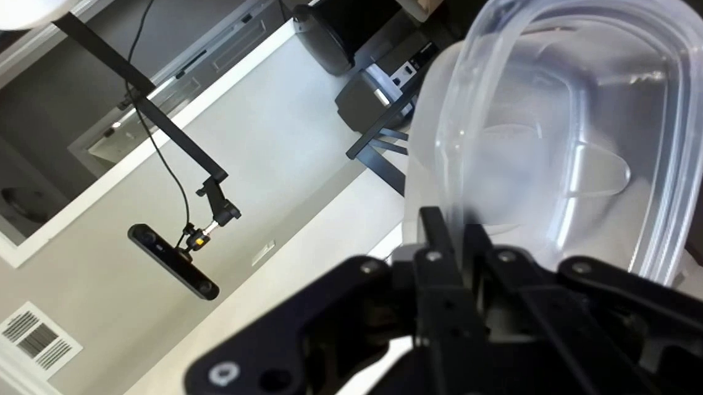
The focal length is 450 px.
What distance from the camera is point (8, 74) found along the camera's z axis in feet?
9.893

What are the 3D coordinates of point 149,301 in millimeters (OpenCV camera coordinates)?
(-974, 504, 2231)

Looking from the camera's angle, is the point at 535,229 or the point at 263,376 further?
the point at 535,229

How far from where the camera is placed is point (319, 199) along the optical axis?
7.353 feet

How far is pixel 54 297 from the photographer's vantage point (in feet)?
6.889

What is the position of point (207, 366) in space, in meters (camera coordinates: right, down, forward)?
(-0.028, 0.033, 0.088)

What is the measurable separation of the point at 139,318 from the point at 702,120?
2.446 m

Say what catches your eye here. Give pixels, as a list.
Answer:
- clear bowl (525, 157)

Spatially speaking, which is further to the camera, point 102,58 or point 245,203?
point 245,203

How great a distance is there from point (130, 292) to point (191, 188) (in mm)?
590

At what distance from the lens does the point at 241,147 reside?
6.863 feet

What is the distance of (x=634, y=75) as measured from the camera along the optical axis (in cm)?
18.6

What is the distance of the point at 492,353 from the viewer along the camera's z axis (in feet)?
0.269

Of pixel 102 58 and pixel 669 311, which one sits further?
pixel 102 58

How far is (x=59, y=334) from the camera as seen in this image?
2142 mm

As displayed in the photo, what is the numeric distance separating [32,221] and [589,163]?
3605 mm

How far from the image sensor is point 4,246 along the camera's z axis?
1988mm

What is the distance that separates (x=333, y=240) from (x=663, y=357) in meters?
1.675
